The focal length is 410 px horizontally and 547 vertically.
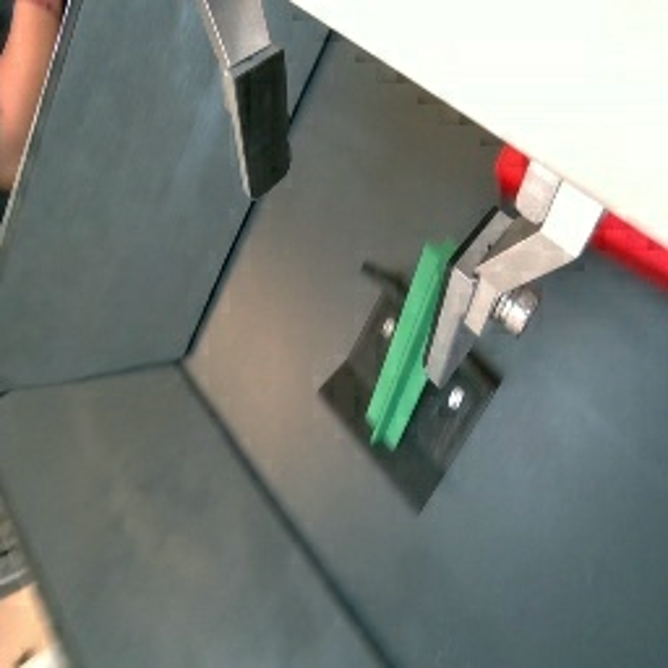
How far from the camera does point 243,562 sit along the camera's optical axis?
41.0 centimetres

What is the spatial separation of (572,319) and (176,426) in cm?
40.7

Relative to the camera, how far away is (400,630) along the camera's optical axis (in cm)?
38.1

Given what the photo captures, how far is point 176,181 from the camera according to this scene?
0.430 m

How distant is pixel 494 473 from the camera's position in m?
0.344

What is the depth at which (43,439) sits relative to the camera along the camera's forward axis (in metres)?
0.454

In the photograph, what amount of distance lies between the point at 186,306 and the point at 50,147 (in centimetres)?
17.7

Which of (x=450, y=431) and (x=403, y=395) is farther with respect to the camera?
(x=450, y=431)

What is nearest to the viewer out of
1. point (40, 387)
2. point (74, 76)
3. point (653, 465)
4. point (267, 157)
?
point (267, 157)

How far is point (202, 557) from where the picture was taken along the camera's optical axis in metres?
0.410

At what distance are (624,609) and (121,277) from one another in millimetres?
520

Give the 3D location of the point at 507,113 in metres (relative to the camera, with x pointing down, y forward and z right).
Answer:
(-0.029, 0.072, 0.032)

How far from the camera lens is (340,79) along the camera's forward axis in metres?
0.408

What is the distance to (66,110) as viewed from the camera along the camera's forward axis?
1.298ft

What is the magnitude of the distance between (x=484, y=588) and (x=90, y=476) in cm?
40.6

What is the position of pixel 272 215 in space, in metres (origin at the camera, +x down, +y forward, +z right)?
(-0.097, 0.445, -0.059)

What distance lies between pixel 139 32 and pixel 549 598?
1.711 ft

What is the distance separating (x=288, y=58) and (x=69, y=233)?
10.64 inches

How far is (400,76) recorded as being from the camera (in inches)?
14.99

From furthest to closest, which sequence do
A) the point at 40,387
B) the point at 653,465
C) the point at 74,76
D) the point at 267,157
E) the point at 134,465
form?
the point at 40,387 → the point at 134,465 → the point at 74,76 → the point at 653,465 → the point at 267,157

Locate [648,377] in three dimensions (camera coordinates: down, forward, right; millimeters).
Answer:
(24, 297, 237)

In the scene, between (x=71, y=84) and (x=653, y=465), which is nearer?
(x=653, y=465)

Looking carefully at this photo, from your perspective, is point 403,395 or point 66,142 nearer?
point 403,395
